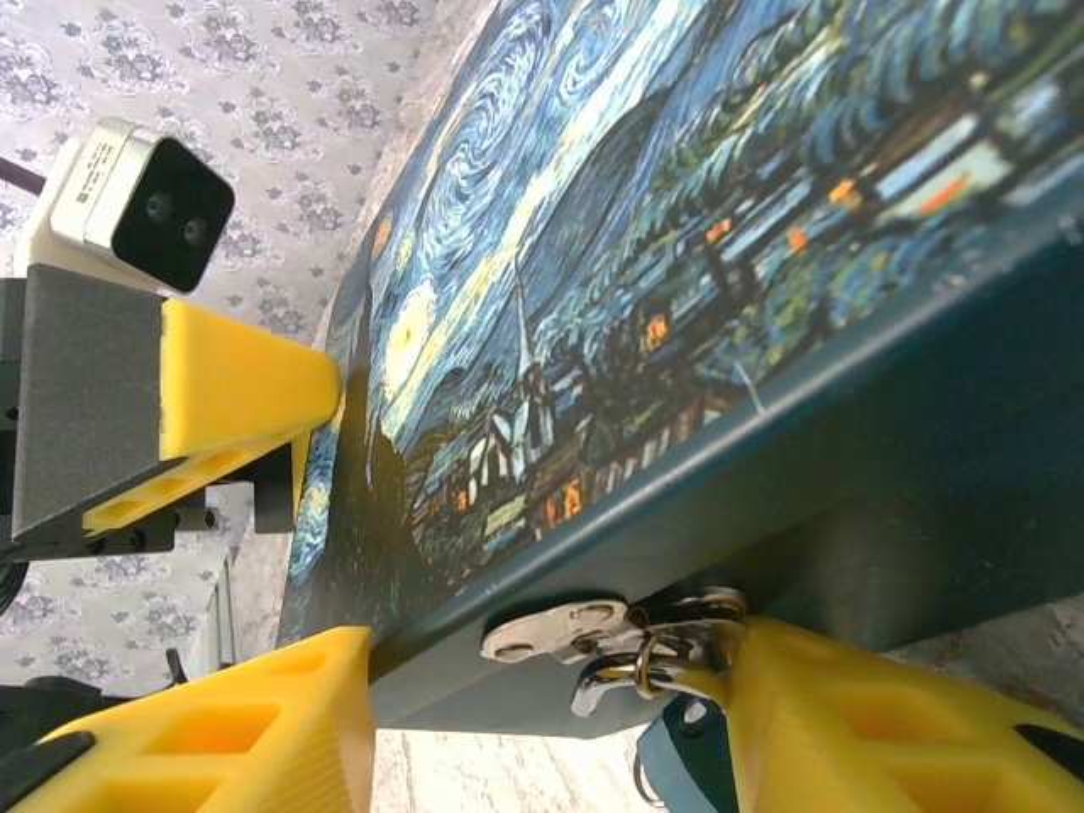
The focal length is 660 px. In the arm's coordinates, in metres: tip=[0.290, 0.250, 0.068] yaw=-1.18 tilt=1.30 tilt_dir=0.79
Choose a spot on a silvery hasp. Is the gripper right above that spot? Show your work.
Silvery hasp: pixel (556, 630)
Where the gripper would land: (551, 657)
Offset right in the image: about 0.020 m
Offset up in the image: about -0.004 m
Image right, in the arm's axes = (cos(yaw), sin(yaw)) = (cos(-1.18), sin(-1.18)) = (0.381, -0.925)
Image up, in the arm's axes = (-sin(yaw), cos(yaw)) = (0.925, 0.381)
Move = offset right * image right + offset up * image up = 0.020 * (0.381, -0.925) + (-0.004) * (0.925, 0.381) = (0.004, -0.020) m
Goal = tip + move = (0.290, 0.250) + (0.004, -0.020) = (0.294, 0.230) m
Length of the move = sqrt(0.004^2 + (-0.020)^2) = 0.02040 m
Lined up (within 0.02 m)? 0.02040 >= 0.02, so no
